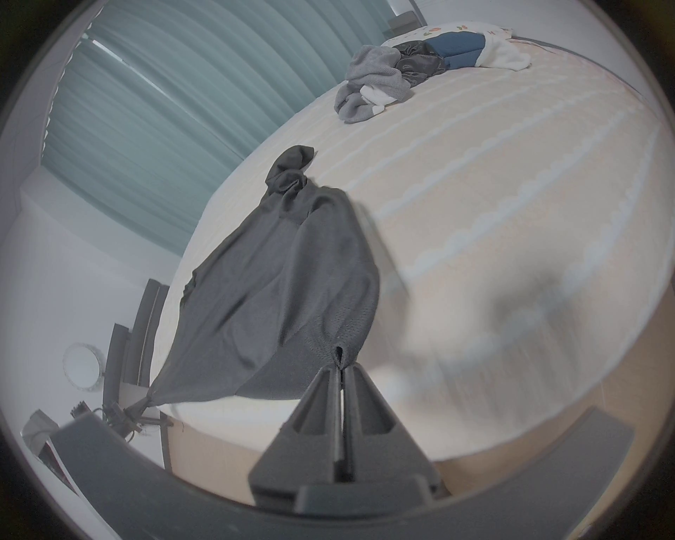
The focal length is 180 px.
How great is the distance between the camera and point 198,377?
8.77 inches

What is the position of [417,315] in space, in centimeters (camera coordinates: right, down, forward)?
(5.9, 3.3, 12.4)

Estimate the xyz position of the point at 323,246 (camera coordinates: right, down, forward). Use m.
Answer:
(-0.014, -0.025, 0.184)

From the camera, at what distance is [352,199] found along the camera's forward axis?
215 millimetres

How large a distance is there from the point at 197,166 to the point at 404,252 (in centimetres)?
192.6

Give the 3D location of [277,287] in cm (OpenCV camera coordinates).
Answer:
(-7.1, 2.0, 21.1)

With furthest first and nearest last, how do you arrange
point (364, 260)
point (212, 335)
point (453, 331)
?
point (212, 335)
point (364, 260)
point (453, 331)

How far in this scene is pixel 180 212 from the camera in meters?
1.527

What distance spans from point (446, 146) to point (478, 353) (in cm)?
21.7

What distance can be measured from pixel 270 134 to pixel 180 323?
1501mm

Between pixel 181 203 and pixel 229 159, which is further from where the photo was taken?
pixel 181 203

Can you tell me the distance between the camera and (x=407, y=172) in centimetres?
18.5

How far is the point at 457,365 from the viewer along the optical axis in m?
0.096

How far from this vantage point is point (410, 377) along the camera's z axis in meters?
0.109

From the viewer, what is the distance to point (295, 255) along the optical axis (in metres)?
0.182

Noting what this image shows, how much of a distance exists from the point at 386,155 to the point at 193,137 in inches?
68.88

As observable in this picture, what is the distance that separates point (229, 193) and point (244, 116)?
90.4 centimetres

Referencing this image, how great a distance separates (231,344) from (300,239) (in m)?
0.170

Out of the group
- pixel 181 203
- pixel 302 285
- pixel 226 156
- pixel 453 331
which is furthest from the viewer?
pixel 181 203

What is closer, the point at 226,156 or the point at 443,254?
the point at 443,254

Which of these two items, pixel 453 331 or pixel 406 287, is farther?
pixel 406 287

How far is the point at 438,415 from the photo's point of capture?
3.55 inches

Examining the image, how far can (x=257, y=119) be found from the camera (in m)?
1.088
